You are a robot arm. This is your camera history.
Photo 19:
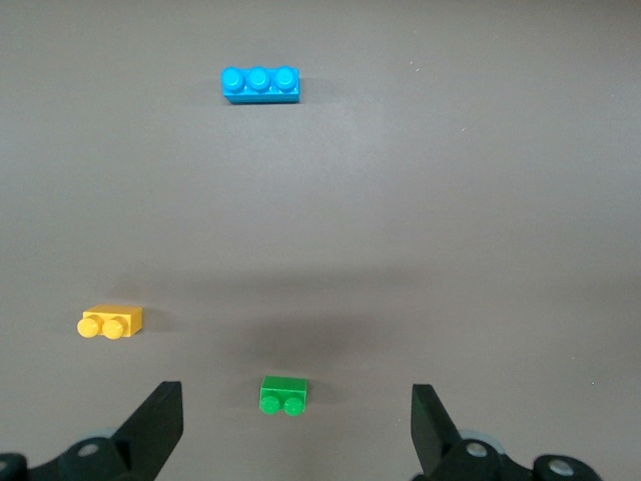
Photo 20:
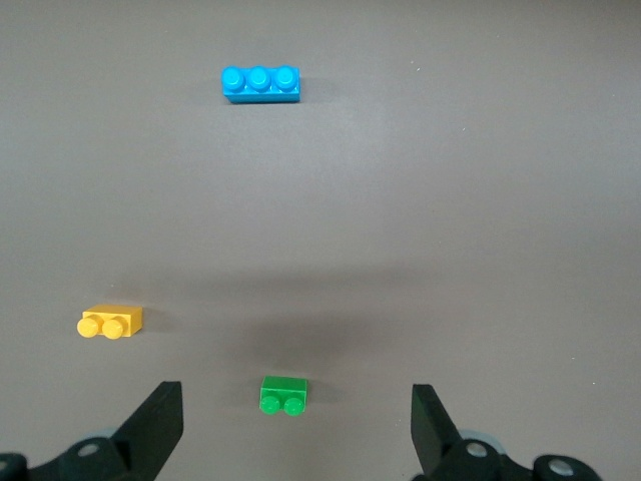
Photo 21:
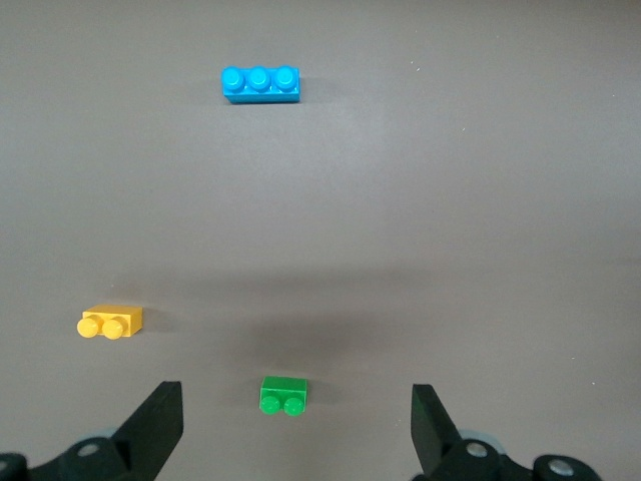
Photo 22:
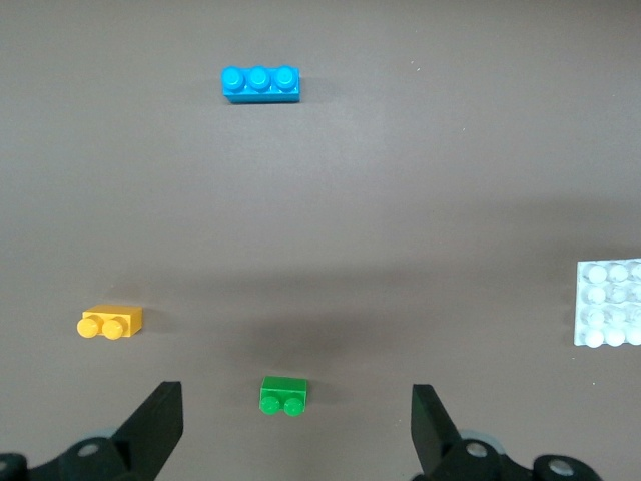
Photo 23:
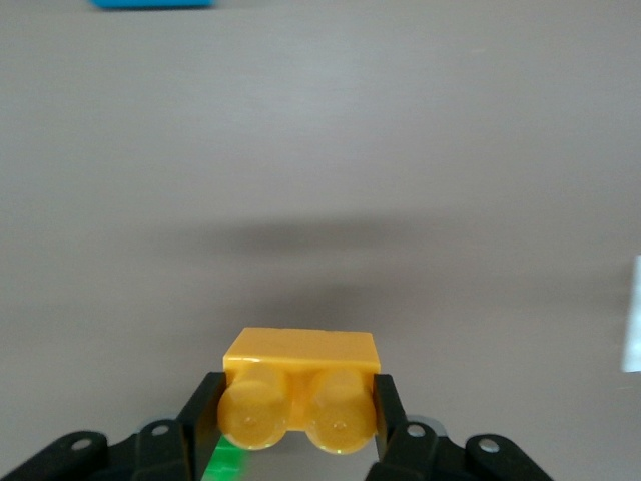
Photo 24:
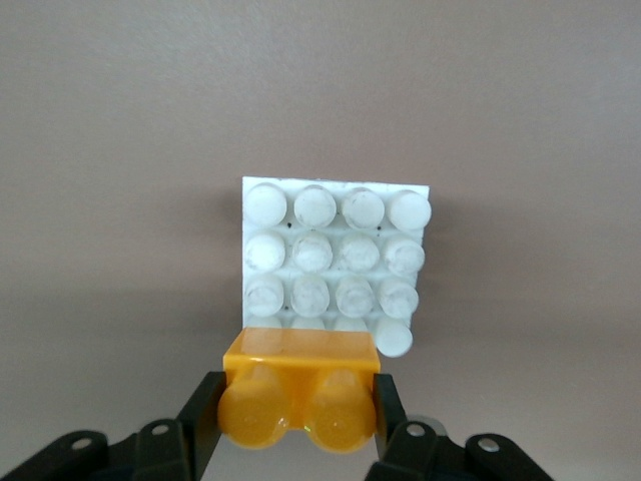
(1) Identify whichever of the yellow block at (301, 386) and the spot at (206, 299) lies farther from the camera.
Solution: the spot at (206, 299)
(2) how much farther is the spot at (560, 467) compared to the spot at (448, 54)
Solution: 122 mm
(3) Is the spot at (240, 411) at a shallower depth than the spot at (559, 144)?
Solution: yes
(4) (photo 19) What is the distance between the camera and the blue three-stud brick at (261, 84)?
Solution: 462 mm
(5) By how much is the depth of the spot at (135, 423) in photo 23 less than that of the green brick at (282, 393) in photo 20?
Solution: 135 mm
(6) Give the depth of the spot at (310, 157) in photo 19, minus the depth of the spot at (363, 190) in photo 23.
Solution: 176 mm
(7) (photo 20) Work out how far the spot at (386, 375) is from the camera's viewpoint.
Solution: 572 mm
